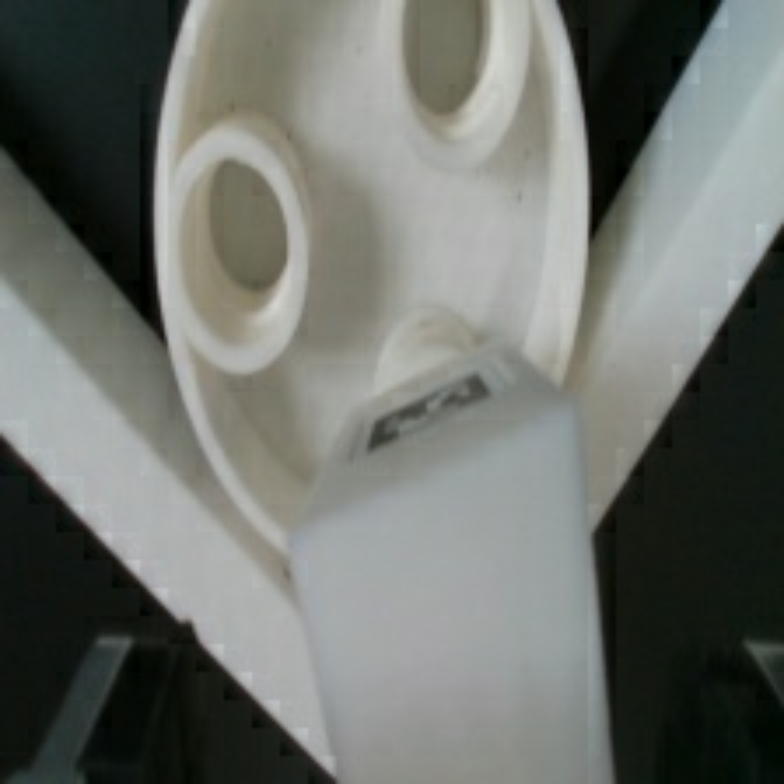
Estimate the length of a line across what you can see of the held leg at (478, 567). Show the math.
True size ≈ 3.8 cm
Edge pixels: (296, 582), (593, 559)
Size in the image = √((593 − 296)² + (582 − 559)²) = 298 px
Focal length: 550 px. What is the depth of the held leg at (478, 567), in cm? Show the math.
Distance = focal length × true size / size in the image = 550 × 3.8 / 298 = 7.0 cm
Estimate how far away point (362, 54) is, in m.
0.147
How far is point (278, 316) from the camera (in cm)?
14.0
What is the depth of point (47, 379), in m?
0.134
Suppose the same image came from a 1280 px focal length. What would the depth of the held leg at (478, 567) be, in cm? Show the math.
Distance = focal length × true size / size in the image = 1280 × 3.8 / 298 = 16.3 cm
